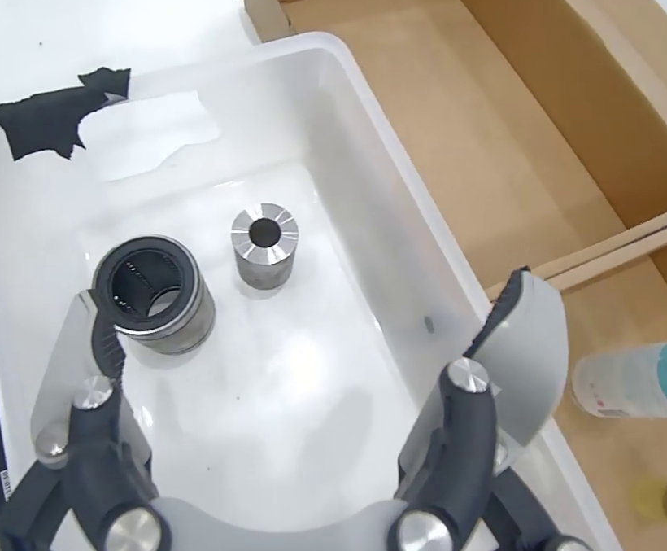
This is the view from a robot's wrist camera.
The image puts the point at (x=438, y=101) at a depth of thirty-two centimetres.
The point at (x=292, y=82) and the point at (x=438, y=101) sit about fifteen centimetres from each other.
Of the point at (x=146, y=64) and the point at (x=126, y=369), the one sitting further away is the point at (x=146, y=64).
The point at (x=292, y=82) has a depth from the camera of twenty-two centimetres.
